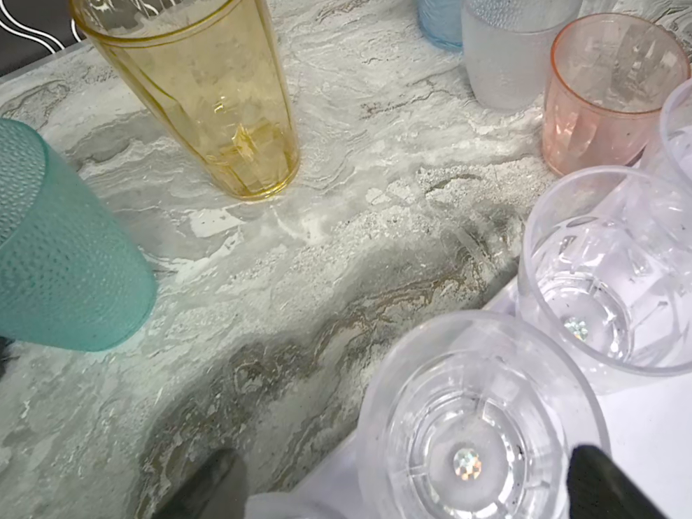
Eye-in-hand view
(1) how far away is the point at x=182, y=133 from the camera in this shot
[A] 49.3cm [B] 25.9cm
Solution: [B]
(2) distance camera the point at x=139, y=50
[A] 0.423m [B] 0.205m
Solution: [B]
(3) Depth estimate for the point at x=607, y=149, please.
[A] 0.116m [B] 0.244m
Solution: [B]
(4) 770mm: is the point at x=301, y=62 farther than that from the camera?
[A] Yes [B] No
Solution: [B]
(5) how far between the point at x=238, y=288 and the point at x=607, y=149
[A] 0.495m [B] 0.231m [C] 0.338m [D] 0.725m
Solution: [B]
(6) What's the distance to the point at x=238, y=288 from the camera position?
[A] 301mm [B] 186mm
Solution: [A]
